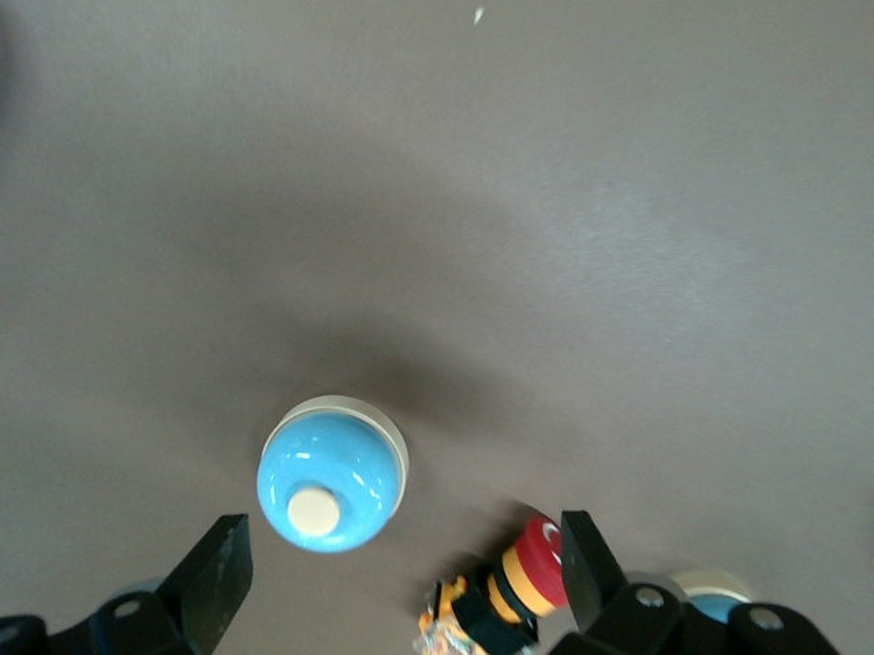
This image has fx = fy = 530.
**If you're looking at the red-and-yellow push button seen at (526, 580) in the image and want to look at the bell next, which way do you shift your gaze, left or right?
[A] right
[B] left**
[B]

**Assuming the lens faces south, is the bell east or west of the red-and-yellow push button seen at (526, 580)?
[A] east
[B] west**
[A]

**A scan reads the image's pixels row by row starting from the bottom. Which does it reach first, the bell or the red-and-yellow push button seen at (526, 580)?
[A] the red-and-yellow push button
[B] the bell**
[A]

